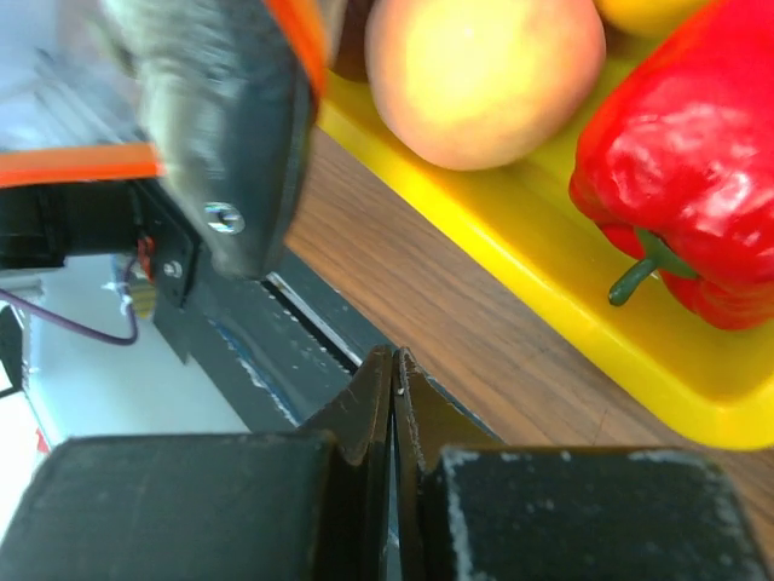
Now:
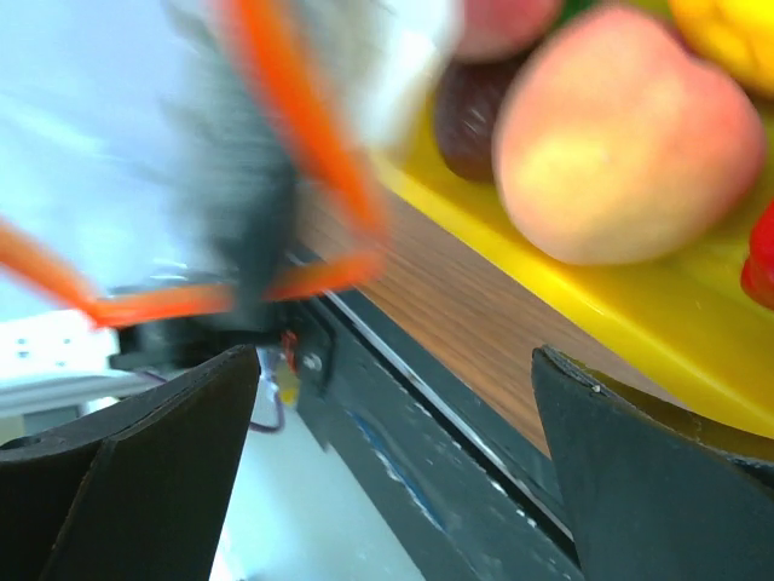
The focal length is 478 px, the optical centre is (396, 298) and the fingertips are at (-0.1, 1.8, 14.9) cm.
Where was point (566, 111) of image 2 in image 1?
out of view
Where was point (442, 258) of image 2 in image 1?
[317, 160]
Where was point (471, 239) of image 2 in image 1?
[345, 140]
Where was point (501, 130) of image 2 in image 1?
[374, 13]
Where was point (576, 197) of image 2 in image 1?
[443, 82]
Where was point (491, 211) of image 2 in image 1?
[366, 110]
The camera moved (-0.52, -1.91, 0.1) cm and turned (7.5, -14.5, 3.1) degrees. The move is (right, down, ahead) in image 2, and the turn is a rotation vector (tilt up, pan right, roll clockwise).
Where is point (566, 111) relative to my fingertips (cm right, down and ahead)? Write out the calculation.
In image 1: out of view, so can't triangulate
Estimated depth ≈ 13.0 cm
Right of the camera = (x − centre x) × depth / focal length = (566 − 396) × 13.0 / 478 = 4.6 cm
Down from the camera = (y − centre y) × depth / focal length = (111 − 298) × 13.0 / 478 = -5.1 cm
Offset = (right, down, depth) − fingertips = (4.6, -5.1, 13.0) − (-0.1, 1.8, 14.9) = (4.7, -6.9, -1.9) cm
Between the fingers? no
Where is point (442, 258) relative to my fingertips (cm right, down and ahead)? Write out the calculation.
In image 1: (317, 160)
Lens distortion: small
Corrected for the turn = (317, 160) rotated by (-7.5, 14.5, -3.1) degrees = (434, 228)
Parallax in y = 228 − 258 = -30 px
Pixels from centre = 228 − 298 = -70 px
Depth = (focal length × move down − pixels from centre × move ahead) / parallax = (478 × (-1.91) − (-70) × 0.1) / (-30) = (-912.98 − (-7)) / (-30) = -905.98 / (-30) = 30.2 cm
Right of the camera = (x − centre x) × depth / focal length = (442 − 396) × 30.2 / 478 = 2.9 cm
Down from the camera = (y − centre y) × depth / focal length = (258 − 298) × 30.2 / 478 = -2.5 cm
Offset = (right, down, depth) − fingertips = (2.9, -2.5, 30.2) − (-0.1, 1.8, 14.9) = (3.0, -4.3, 15.3) cm
Between the fingers? no
